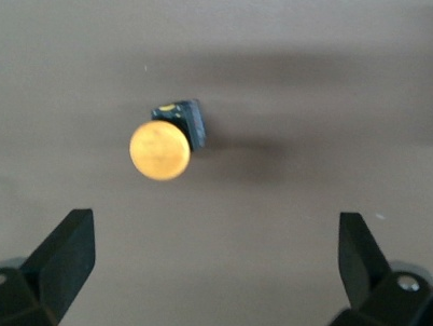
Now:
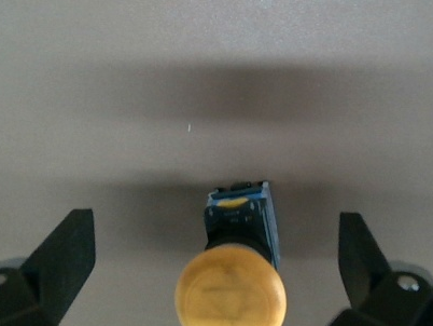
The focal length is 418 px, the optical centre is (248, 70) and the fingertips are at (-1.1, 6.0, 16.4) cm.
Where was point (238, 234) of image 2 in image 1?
[169, 121]
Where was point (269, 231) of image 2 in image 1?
[191, 124]
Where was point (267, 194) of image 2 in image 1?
[195, 106]
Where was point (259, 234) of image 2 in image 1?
[182, 123]
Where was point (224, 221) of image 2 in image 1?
[163, 118]
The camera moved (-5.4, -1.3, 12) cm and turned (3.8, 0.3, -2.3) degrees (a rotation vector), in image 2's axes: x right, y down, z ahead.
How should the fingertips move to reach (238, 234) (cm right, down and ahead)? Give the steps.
Same point in image 1: (169, 121)
Lens distortion: small
Without the rotation = (169, 121) rotated by (-3.8, -0.3, 2.3) degrees = (163, 146)
Disparity in y = 146 - 234 = -88 px
Pixels from centre = 146 - 70 = 76 px
Depth = (focal length * move down - pixels from centre * move ahead) / disparity = (418 * (-1.3) - 76 * 12) / (-88) = (-543.4 - 912) / (-88) = -1455.4 / (-88) = 16.5 cm
Right of the camera = (x - centre x) * depth / focal length = (238 - 248) * 16.5 / 418 = -0.4 cm
Down from the camera = (y - centre y) * depth / focal length = (234 - 70) * 16.5 / 418 = 6.5 cm
Offset = (right, down, depth) - fingertips = (-0.4, 6.5, 16.5) - (-1.1, 6.0, 16.4) = (0.7, 0.5, 0.1) cm
Between the fingers? yes
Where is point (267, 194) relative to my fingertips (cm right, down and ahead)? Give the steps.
Same point in image 1: (195, 106)
Lens distortion: small
Without the rotation = (195, 106) rotated by (-3.8, -0.3, 2.3) degrees = (190, 132)
Disparity in x = 190 - 267 = -77 px
Pixels from centre = 190 - 248 = -58 px
Depth = (focal length * move right - pixels from centre * move ahead) / disparity = (418 * (-5.4) - (-58) * 12) / (-77) = (-2257.2 - (-696)) / (-77) = -1561.2 / (-77) = 20.3 cm
Right of the camera = (x - centre x) * depth / focal length = (267 - 248) * 20.3 / 418 = 0.9 cm
Down from the camera = (y - centre y) * depth / focal length = (194 - 70) * 20.3 / 418 = 6.0 cm
Offset = (right, down, depth) - fingertips = (0.9, 6.0, 20.3) - (-1.1, 6.0, 16.4) = (2.0, 0.0, 3.9) cm
Between the fingers? no
